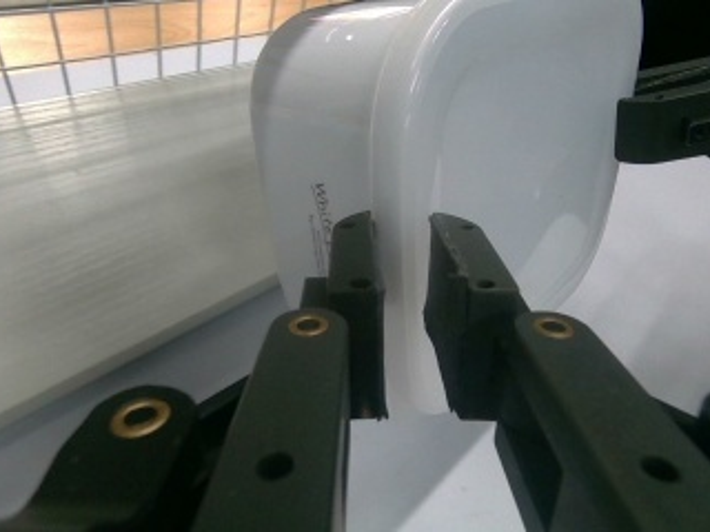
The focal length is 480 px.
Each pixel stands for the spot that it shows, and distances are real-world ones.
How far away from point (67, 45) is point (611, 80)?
33.6 centimetres

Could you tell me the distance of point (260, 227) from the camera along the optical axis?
0.764ft

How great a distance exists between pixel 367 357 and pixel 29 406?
14.1 cm

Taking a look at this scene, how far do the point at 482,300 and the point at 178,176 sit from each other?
20.3 centimetres

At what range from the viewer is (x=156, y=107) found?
273mm

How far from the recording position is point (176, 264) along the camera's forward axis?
0.207 metres

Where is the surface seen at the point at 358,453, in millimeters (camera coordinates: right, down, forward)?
(2, 76, 194)

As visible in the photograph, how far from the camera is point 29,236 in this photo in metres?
0.199

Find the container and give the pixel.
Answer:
(478, 134)

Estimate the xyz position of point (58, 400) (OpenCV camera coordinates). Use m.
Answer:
(-0.108, 0.049, 0.178)

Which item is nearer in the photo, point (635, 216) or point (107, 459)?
point (107, 459)

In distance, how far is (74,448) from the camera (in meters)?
0.056

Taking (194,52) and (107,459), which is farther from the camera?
(194,52)

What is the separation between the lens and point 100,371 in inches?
6.98

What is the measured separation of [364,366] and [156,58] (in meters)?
0.315

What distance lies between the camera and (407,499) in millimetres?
187

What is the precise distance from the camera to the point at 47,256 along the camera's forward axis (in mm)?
195

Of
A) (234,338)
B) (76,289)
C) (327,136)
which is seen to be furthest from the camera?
(234,338)
